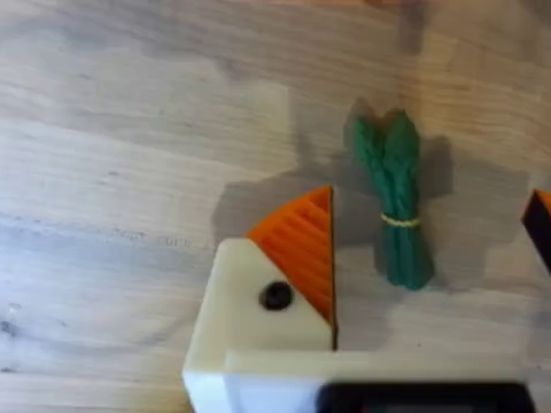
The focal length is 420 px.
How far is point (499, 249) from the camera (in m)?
0.269
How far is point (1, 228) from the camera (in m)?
0.204
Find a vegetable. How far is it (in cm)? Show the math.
Location: (395, 201)
Opposite edges: (383, 117), (402, 286)
Apparent size = √((402 − 383)² + (286 − 117)²) = 170 px
Physical size ≈ 9.6 cm
Depth = focal length × physical size / apparent size = 420 × 9.6 / 170 = 23.7 cm
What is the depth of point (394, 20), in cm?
22.4
